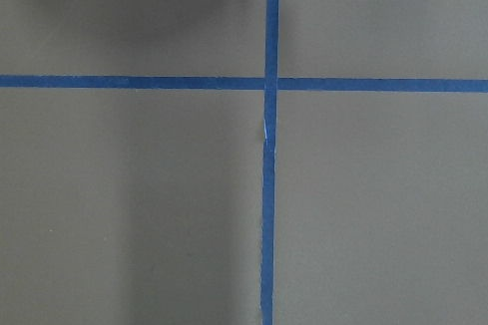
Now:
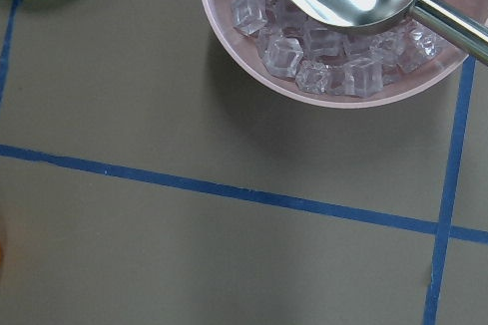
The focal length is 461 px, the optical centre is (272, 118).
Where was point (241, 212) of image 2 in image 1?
[68, 101]
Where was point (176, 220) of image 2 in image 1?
[4, 120]
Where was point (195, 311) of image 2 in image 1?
[38, 207]
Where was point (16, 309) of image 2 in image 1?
out of view
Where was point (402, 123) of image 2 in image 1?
out of view
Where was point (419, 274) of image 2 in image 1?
[253, 131]
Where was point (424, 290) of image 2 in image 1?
[260, 146]
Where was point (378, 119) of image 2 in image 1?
out of view
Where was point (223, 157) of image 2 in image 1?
[41, 47]
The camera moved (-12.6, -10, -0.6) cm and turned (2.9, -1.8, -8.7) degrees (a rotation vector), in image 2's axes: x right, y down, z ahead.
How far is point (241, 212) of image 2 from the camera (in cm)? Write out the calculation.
In image 1: (68, 101)
Lens distortion: small
Corrected for the turn = (68, 101) rotated by (-2.9, 1.8, 8.7) degrees = (89, 95)
Shift in x = 89 - 241 = -152 px
Pixels from centre = 89 - 272 = -183 px
Depth = (focal length · move right - pixels from centre · move ahead) / shift = (461 · (-12.6) - (-183) · (-0.6)) / (-152) = (-5808.6 - 109.8) / (-152) = -5918.4 / (-152) = 38.9 cm
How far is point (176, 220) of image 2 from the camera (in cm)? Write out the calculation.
In image 1: (4, 120)
Lens distortion: small
Corrected for the turn = (4, 120) rotated by (-2.9, 1.8, 8.7) degrees = (24, 104)
Shift in x = 24 - 176 = -152 px
Pixels from centre = 24 - 272 = -248 px
Depth = (focal length · move right - pixels from centre · move ahead) / shift = (461 · (-12.6) - (-248) · (-0.6)) / (-152) = (-5808.6 - 148.8) / (-152) = -5957.4 / (-152) = 39.2 cm
